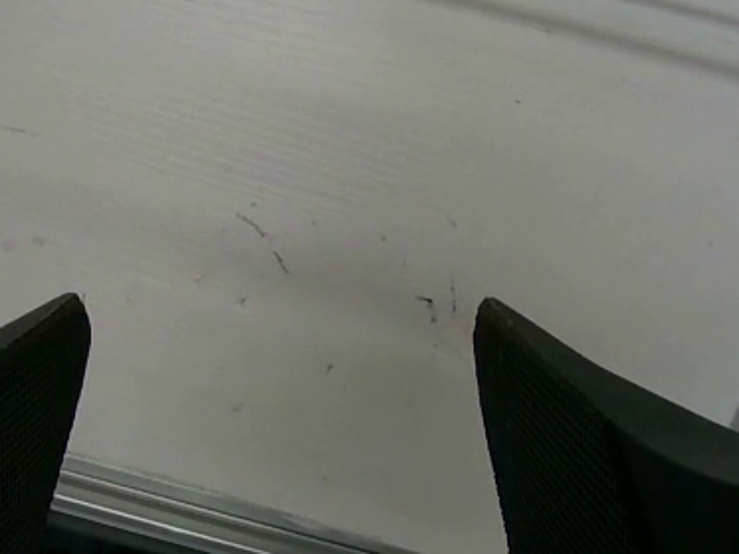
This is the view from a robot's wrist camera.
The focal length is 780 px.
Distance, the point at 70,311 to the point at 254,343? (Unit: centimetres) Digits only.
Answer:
22.7
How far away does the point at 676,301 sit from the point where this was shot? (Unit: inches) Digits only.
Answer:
13.6
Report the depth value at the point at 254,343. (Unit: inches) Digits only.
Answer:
14.3
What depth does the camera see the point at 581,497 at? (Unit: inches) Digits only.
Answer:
3.7
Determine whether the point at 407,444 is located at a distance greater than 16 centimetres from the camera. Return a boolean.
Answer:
true
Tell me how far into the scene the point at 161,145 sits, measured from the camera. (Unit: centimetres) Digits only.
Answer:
33.5
